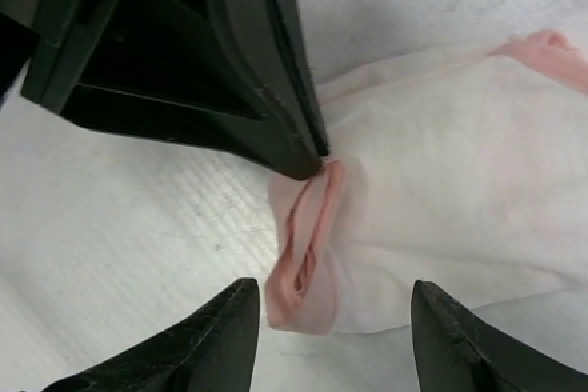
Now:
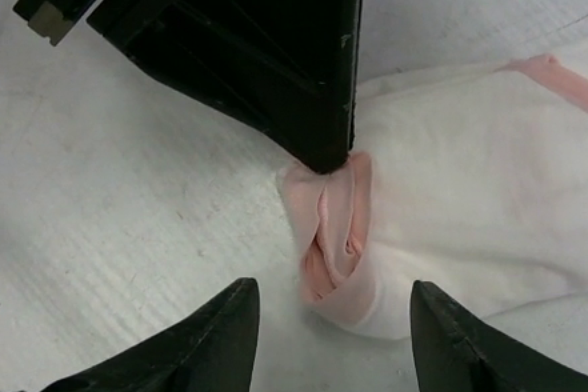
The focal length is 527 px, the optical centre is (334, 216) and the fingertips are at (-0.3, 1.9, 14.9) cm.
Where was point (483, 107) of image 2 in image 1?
[472, 97]
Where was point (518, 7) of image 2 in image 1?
out of view
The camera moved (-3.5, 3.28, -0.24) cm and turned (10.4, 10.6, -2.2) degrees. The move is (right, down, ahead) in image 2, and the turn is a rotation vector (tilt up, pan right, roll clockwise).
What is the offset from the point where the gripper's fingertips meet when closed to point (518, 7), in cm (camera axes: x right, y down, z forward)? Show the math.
Same point in image 1: out of view, so can't triangulate
Estimated depth ≈ 20.7 cm
Right of the camera = (x - centre x) × depth / focal length = (518 - 334) × 20.7 / 527 = 7.2 cm
Down from the camera = (y - centre y) × depth / focal length = (7 - 216) × 20.7 / 527 = -8.2 cm
Offset = (right, down, depth) - fingertips = (7.2, -8.2, 20.7) - (-0.3, 1.9, 14.9) = (7.5, -10.1, 5.8) cm
Between the fingers? no
